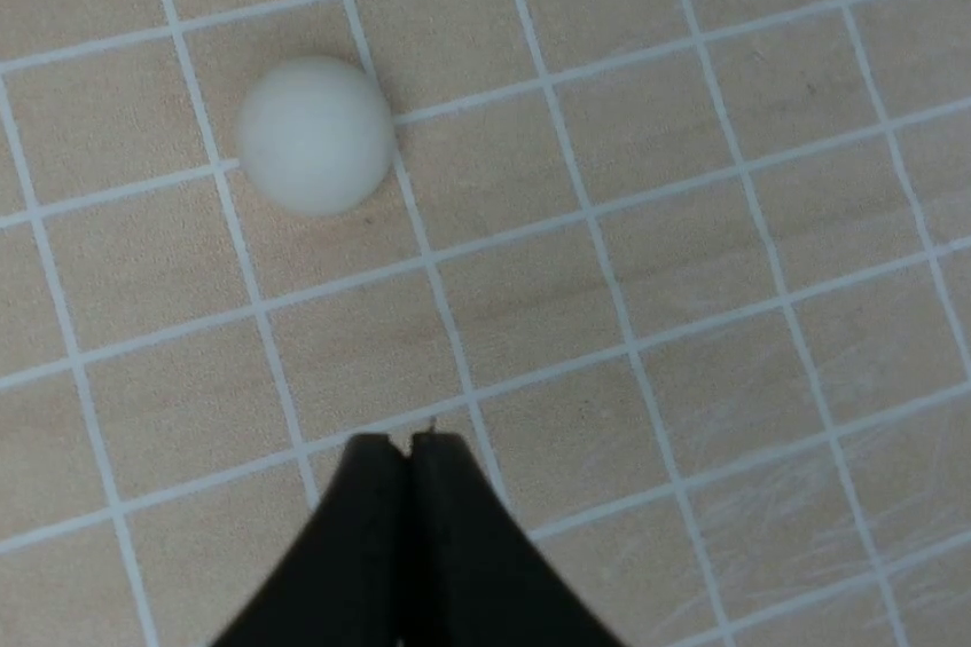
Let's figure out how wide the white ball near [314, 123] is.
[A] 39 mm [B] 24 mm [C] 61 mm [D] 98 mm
[A]
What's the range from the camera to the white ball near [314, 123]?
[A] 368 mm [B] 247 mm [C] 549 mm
[B]
